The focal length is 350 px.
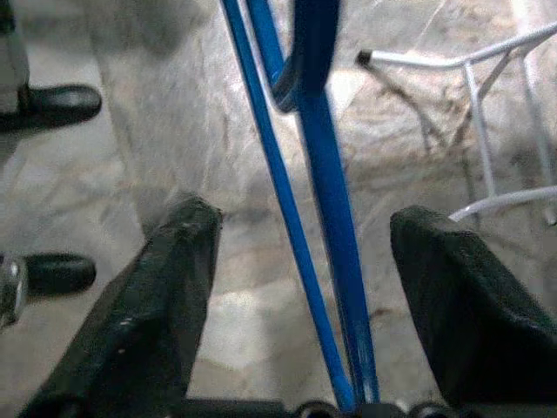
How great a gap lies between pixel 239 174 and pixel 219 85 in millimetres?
185

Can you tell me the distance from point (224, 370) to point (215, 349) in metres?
0.045

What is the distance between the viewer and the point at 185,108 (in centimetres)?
68.8

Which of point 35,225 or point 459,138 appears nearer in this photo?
point 35,225

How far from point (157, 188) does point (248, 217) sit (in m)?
0.183

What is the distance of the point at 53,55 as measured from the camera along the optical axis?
0.622 m

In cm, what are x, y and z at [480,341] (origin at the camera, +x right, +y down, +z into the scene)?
(3.7, 2.5, 6.4)

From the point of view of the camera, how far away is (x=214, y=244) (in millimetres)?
94

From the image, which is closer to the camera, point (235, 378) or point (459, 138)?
point (235, 378)

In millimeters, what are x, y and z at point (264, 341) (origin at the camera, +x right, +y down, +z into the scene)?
(-28, 272, 705)

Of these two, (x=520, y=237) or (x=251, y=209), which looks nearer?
(x=251, y=209)

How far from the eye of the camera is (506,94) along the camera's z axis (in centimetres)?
102.8

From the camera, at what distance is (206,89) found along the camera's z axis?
0.706m

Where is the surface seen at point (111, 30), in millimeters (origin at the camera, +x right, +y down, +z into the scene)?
(-310, -327, 660)

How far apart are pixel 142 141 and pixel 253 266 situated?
1.045ft

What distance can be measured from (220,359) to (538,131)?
1102 mm

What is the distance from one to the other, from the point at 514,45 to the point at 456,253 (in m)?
0.857

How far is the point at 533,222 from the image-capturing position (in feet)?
3.301

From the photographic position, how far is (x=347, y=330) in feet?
0.302

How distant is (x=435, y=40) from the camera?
95.6 cm

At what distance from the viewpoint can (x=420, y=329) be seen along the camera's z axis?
8.8 cm
